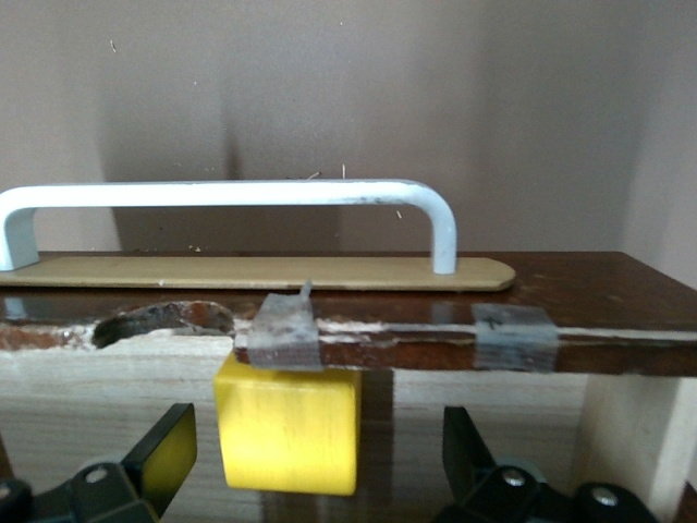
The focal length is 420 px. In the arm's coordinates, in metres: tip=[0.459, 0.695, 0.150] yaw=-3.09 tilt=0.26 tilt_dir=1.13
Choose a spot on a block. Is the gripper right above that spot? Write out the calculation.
Block: at (289, 432)
Spot straight below the gripper: (323, 416)
Gap right in the picture ≈ -0.009 m
Gap up in the picture ≈ 0.007 m, ignoring height (the point only appears below the landing spot because of the viewpoint)
Picture right, in the arm's axes = (cos(yaw), sin(yaw)) = (cos(-3.09), sin(-3.09)) = (-0.999, -0.052)
Picture up, in the arm's axes = (-sin(yaw), cos(yaw)) = (0.052, -0.999)
Move = gap right · picture right + gap up · picture up = -0.009 · (-0.999, -0.052) + 0.007 · (0.052, -0.999) = (0.009, -0.007) m
New position = tip + move = (0.459, 0.695) + (0.009, -0.007) = (0.468, 0.688) m
Distance to move = √(0.009² + (-0.007)²) = 0.011 m
Lined up (within 0.02 m)? 0.011 < 0.02, so yes
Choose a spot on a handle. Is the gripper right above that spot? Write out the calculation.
Handle: at (218, 196)
Spot straight below the gripper: (323, 416)
Gap right in the picture ≈ -0.031 m
Gap up in the picture ≈ 0.087 m
Picture right, in the arm's axes = (cos(yaw), sin(yaw)) = (cos(-3.09), sin(-3.09)) = (-0.999, -0.052)
Picture up, in the arm's axes = (-sin(yaw), cos(yaw)) = (0.052, -0.999)
Move = gap right · picture right + gap up · picture up = -0.031 · (-0.999, -0.052) + 0.087 · (0.052, -0.999) = (0.035, -0.085) m
New position = tip + move = (0.459, 0.695) + (0.035, -0.085) = (0.494, 0.610) m
Distance to move = √(0.035² + (-0.085)²) = 0.092 m
Lined up (within 0.02 m)? 0.092 ≥ 0.02, so no
